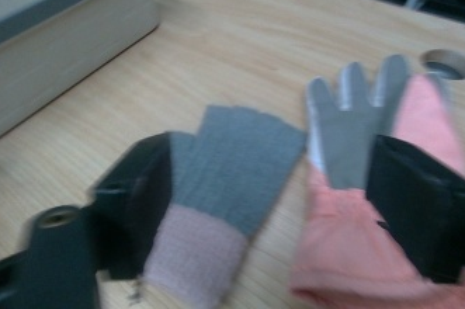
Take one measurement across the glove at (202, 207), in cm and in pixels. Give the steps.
Real size ≈ 14.9 cm
Edges: (161, 286), (253, 110)
Size in the image = √((253 - 161)² + (286 - 110)²) = 199 px
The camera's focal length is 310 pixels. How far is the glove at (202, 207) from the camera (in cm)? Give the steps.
Depth = focal length · real size / size in the image = 310 · 14.9 / 199 = 23.2 cm
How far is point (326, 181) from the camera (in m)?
0.197
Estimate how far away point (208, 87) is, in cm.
30.2
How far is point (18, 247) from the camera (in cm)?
21.0
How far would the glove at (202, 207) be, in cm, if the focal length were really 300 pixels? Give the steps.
Depth = focal length · real size / size in the image = 300 · 14.9 / 199 = 22.5 cm
